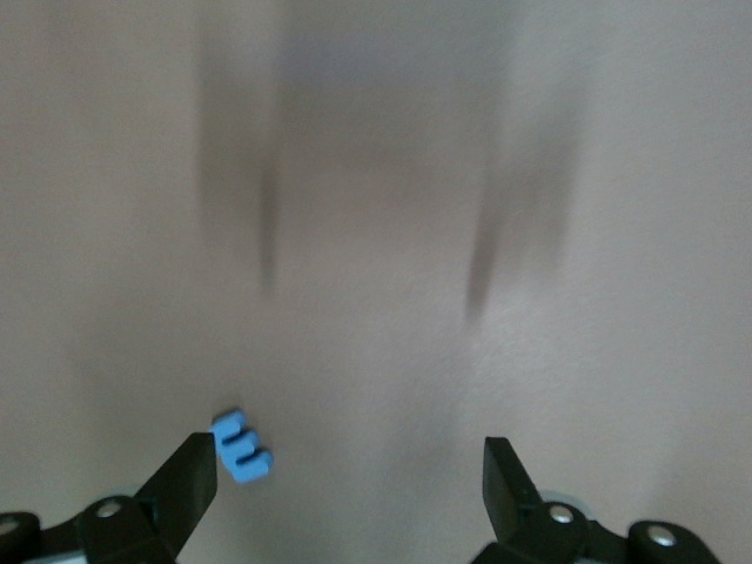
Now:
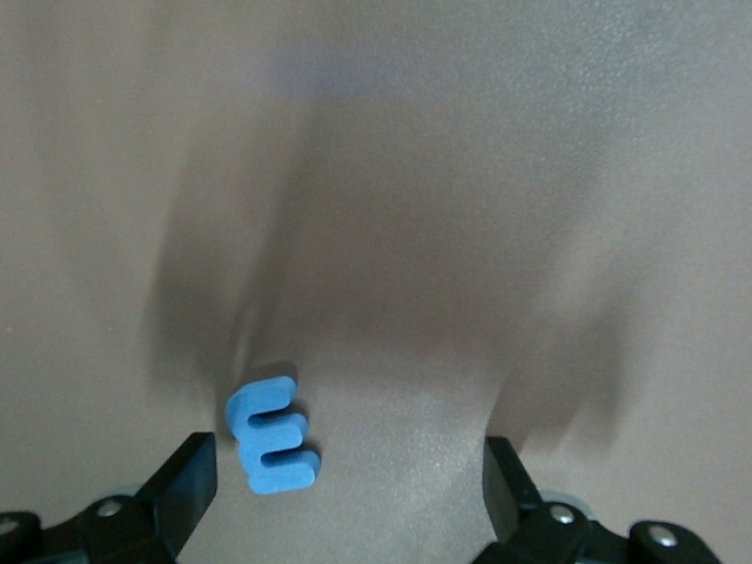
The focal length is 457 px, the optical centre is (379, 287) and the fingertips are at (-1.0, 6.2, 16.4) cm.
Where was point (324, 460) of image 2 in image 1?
[276, 455]
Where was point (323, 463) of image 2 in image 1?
[275, 457]
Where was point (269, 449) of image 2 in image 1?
[237, 458]
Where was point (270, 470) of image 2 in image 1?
[241, 469]
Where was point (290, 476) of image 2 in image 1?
[253, 470]
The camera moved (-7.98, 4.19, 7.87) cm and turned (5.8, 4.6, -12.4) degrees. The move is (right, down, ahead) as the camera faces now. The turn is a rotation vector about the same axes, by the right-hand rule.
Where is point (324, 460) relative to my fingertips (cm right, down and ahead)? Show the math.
In image 1: (276, 455)
Lens distortion: small
Without the rotation = (276, 455) rotated by (-5.8, -4.6, 12.4) degrees = (190, 482)
Disparity in x = 190 - 324 = -134 px
Pixels from centre = 190 - 379 = -189 px
Depth = (focal length * move right - pixels from centre * move ahead) / disparity = (457 * (-7.98) - (-189) * 7.87) / (-134) = (-3646.86 - (-1487.43)) / (-134) = -2159.43 / (-134) = 16.1 cm
Right of the camera = (x - centre x) * depth / focal length = (324 - 379) * 16.1 / 457 = -1.9 cm
Down from the camera = (y - centre y) * depth / focal length = (460 - 287) * 16.1 / 457 = 6.1 cm
Offset = (right, down, depth) - fingertips = (-1.9, 6.1, 16.1) - (-1.0, 6.2, 16.4) = (-0.9, -0.1, -0.3) cm
Between the fingers? yes
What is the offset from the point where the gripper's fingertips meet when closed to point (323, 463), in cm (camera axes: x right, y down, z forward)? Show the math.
In image 1: (275, 457)
Lens distortion: small
Without the rotation = (275, 457) rotated by (-5.8, -4.6, 12.4) degrees = (188, 484)
Disparity in x = 188 - 323 = -135 px
Pixels from centre = 188 - 379 = -191 px
Depth = (focal length * move right - pixels from centre * move ahead) / disparity = (457 * (-7.98) - (-191) * 7.87) / (-135) = (-3646.86 - (-1503.17)) / (-135) = -2143.69 / (-135) = 15.9 cm
Right of the camera = (x - centre x) * depth / focal length = (323 - 379) * 15.9 / 457 = -1.9 cm
Down from the camera = (y - centre y) * depth / focal length = (463 - 287) * 15.9 / 457 = 6.1 cm
Offset = (right, down, depth) - fingertips = (-1.9, 6.1, 15.9) - (-1.0, 6.2, 16.4) = (-0.9, -0.1, -0.5) cm
Between the fingers? yes
